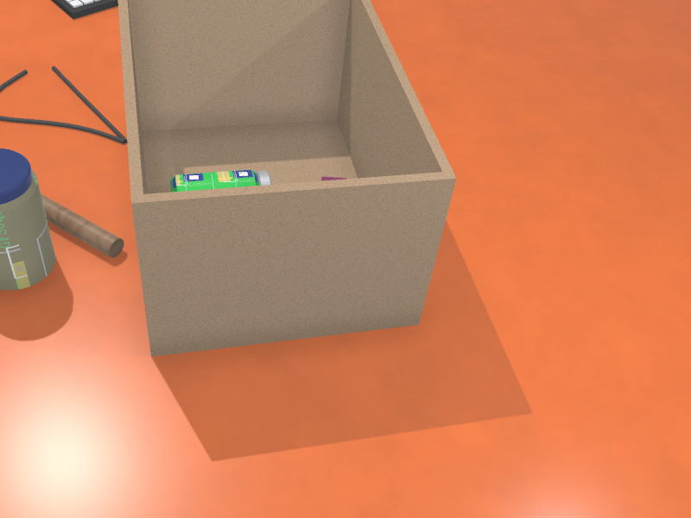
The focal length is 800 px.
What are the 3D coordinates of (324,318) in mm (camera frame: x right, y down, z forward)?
(-23, 64, 866)

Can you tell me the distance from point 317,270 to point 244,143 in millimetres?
364

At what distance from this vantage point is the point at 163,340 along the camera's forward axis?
0.832 meters

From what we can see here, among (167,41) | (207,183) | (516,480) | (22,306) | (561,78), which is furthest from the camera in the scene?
(561,78)

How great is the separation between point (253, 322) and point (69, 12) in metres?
0.733

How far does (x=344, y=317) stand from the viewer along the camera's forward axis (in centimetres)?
87.3

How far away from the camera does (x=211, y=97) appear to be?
1091 millimetres

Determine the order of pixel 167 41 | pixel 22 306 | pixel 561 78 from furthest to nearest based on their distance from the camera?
pixel 561 78, pixel 167 41, pixel 22 306

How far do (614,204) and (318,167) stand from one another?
412 mm

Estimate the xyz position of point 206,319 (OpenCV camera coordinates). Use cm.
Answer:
(-14.3, 6.2, 82.3)

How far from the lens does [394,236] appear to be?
0.797m

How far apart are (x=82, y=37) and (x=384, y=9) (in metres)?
0.518

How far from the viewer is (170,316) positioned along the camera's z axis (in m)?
0.807

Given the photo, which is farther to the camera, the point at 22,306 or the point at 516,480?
the point at 22,306

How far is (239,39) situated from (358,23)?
0.159m

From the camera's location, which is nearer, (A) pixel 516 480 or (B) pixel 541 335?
(A) pixel 516 480

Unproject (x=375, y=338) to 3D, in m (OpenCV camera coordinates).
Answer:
(0.033, 0.090, 0.893)

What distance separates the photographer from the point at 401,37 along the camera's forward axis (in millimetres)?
1353

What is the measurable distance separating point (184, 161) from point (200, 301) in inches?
12.84

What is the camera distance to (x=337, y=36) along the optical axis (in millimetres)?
1066

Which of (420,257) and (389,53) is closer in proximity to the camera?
(420,257)

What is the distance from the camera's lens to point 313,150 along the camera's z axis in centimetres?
111.2

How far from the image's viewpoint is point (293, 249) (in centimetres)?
77.6
